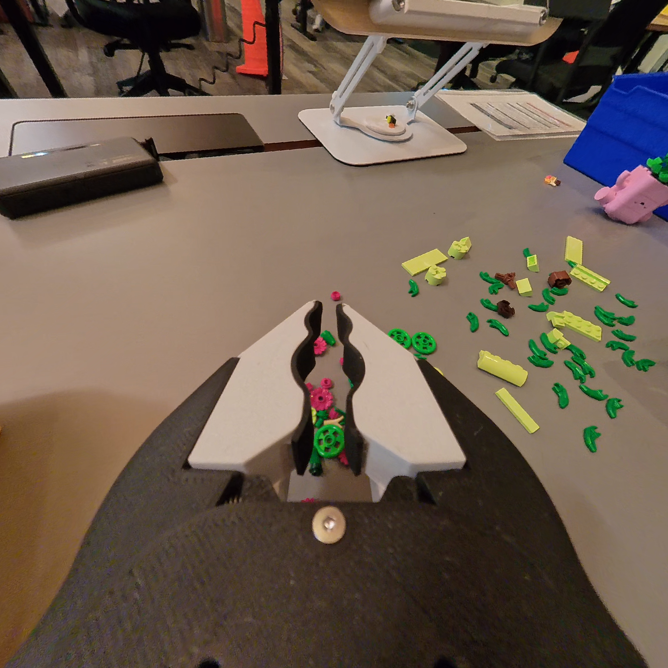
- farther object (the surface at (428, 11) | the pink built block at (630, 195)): the pink built block at (630, 195)
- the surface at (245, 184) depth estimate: 30.3 cm
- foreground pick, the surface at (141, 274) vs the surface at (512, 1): the surface at (141, 274)
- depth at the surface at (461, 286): 25.9 cm
